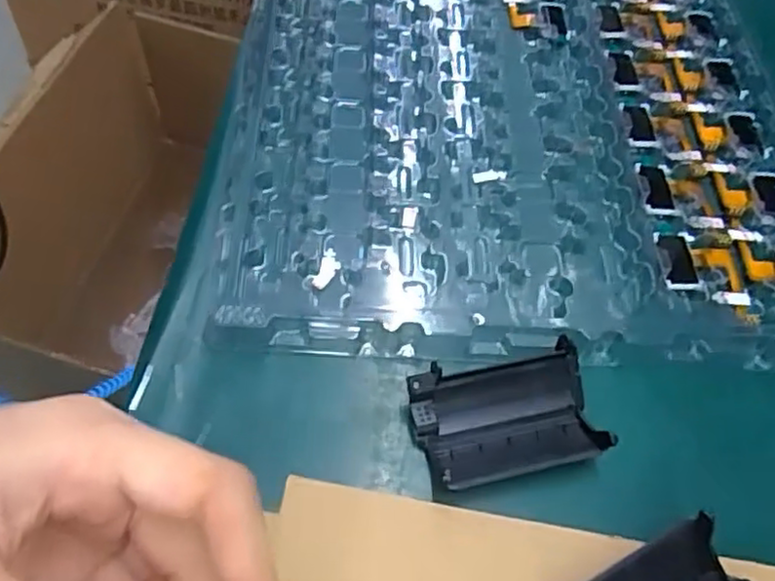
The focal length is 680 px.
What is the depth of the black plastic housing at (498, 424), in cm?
27.2
